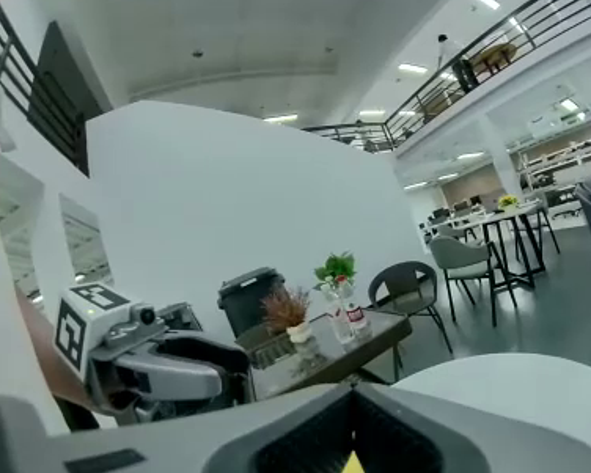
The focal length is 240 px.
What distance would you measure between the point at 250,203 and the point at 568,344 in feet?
10.022

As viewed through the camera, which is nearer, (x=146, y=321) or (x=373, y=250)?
(x=146, y=321)

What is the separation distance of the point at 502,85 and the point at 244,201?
4.337 meters

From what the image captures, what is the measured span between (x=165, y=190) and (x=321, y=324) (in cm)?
224.6

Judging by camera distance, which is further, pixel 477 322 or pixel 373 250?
pixel 373 250

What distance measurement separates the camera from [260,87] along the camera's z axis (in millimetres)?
5671

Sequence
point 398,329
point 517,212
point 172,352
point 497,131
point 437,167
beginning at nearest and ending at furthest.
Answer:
point 172,352 < point 398,329 < point 517,212 < point 497,131 < point 437,167

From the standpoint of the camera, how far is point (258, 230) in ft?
8.921

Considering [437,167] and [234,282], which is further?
[437,167]

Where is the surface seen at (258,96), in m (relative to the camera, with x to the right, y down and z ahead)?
(-1.060, -3.575, 5.922)

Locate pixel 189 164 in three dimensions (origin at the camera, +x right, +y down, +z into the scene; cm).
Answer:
(-119.5, -81.0, 266.3)

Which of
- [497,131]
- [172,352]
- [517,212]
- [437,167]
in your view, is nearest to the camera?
[172,352]

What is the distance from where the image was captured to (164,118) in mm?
2682

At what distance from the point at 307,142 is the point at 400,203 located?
169.2 centimetres

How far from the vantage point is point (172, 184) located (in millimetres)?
2563

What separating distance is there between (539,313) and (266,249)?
2.674m

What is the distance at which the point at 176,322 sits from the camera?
5.800 ft

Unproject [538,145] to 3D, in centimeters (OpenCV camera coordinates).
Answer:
(398.0, -179.4, 265.1)

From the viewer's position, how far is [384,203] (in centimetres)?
339.6

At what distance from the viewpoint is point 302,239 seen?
2.850 metres

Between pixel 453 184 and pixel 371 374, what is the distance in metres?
6.177

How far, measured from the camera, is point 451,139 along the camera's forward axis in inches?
162.11

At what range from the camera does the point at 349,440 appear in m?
0.082
